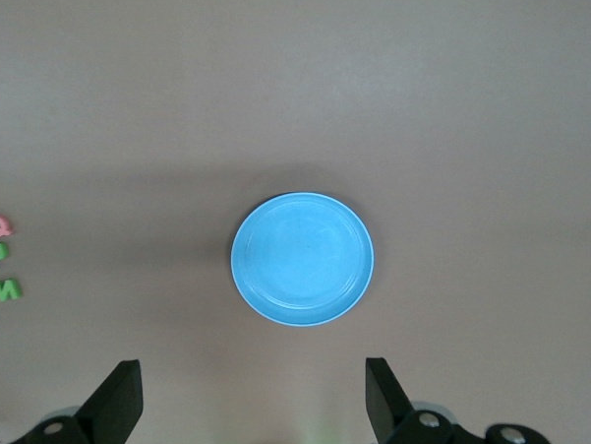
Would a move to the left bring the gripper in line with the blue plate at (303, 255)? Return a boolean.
false
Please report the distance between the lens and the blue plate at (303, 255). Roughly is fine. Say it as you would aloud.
five hundred forty-two millimetres
